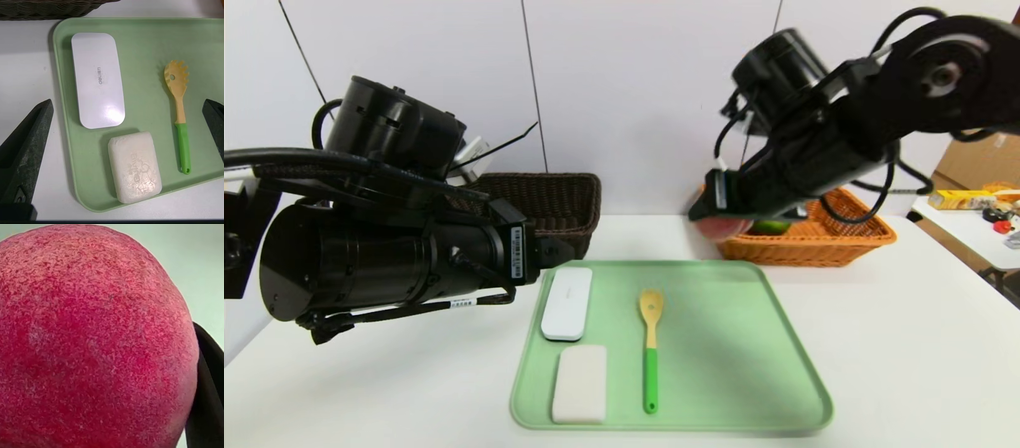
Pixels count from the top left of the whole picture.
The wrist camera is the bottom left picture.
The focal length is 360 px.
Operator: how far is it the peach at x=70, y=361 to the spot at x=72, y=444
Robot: 2.0 centimeters.
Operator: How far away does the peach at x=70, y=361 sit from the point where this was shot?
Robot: 8.5 centimeters.
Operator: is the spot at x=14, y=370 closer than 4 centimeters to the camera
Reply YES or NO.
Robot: NO.
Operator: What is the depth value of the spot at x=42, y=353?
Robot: 8.4 centimeters.
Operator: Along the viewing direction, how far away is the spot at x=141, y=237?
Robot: 28.9 centimeters.
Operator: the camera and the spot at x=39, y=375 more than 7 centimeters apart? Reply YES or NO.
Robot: YES.
